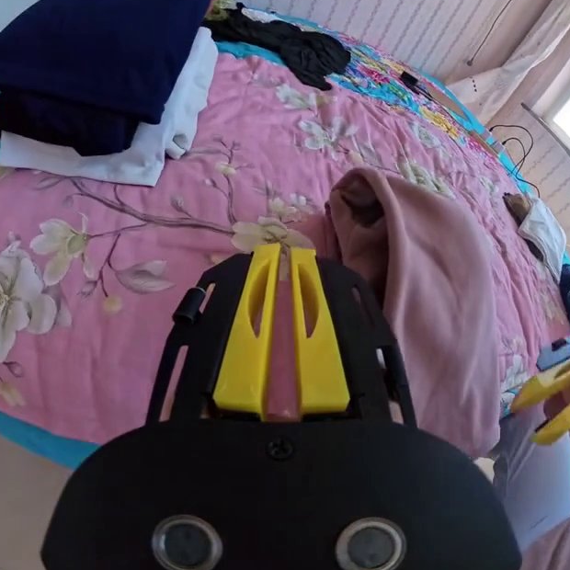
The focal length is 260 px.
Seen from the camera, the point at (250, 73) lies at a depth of 434 mm.
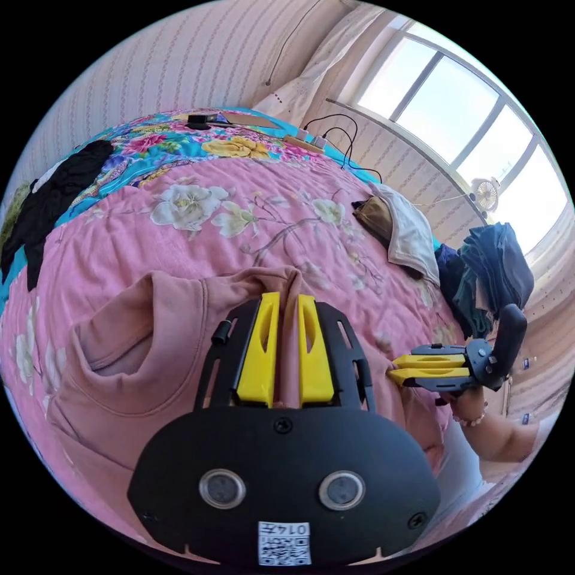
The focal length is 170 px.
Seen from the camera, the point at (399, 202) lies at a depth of 378 mm.
